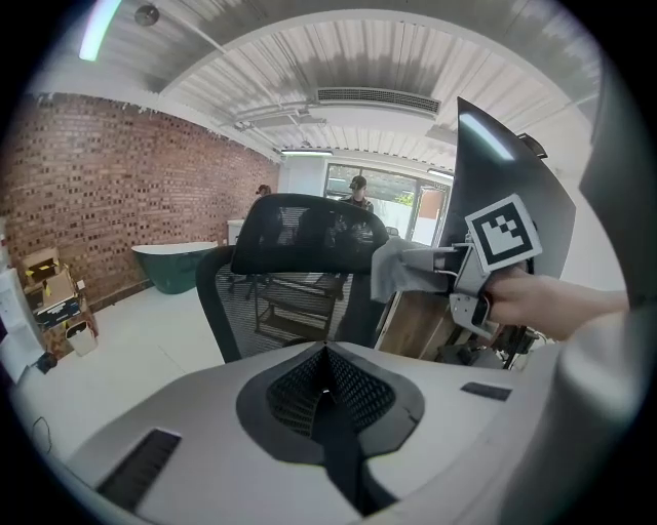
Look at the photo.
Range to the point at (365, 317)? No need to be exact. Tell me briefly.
Relative to the camera, the point at (365, 317) sits at a depth of 43 centimetres.
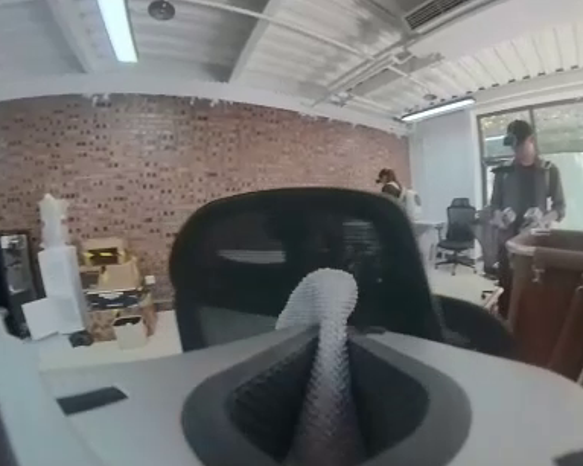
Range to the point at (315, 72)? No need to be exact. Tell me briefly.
Relative to the camera, the point at (315, 72) sits at a depth of 252 centimetres.
